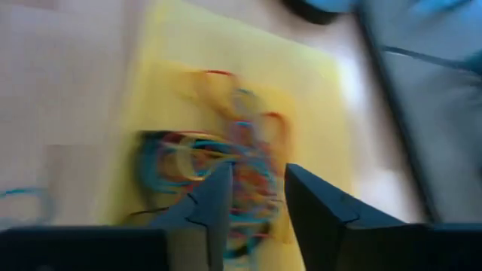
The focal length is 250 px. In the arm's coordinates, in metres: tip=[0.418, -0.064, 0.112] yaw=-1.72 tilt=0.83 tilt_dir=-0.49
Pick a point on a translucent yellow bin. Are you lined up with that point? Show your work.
Translucent yellow bin: at (194, 40)
Where the gripper would land, going straight down: (203, 207)
Error right in the picture ≈ -0.026 m
Error up in the picture ≈ 0.143 m
Picture right, in the arm's axes = (cos(yaw), sin(yaw)) = (cos(-1.72), sin(-1.72)) = (-0.149, -0.989)
Picture up, in the arm's axes = (-sin(yaw), cos(yaw)) = (0.989, -0.149)
Move = error right × picture right + error up × picture up = -0.026 × (-0.149, -0.989) + 0.143 × (0.989, -0.149) = (0.145, 0.004) m
Target = tip + move = (0.418, -0.064) + (0.145, 0.004) = (0.563, -0.060) m
Length of the move = √(0.145² + 0.004²) = 0.145 m
Lined up (within 0.02 m)? 0.145 ≥ 0.02, so no
